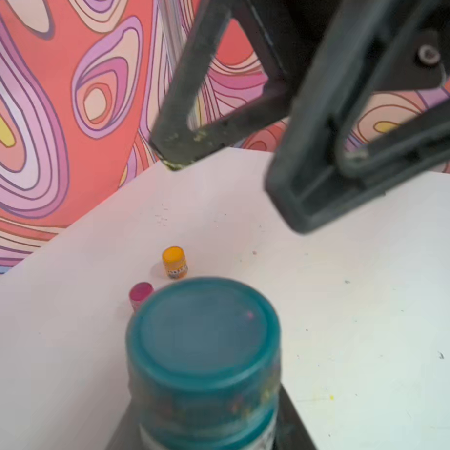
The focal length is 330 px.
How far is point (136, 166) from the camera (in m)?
0.806
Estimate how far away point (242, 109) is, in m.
0.134
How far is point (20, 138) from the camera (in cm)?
57.9
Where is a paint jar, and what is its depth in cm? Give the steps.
Pixel: (204, 333)
Endpoints: (131, 392), (277, 392)
Size in the image = 277 - 131 = 146 px
Physical size ≈ 2.9 cm
Depth = focal length · physical size / size in the image = 330 · 2.9 / 146 = 6.6 cm
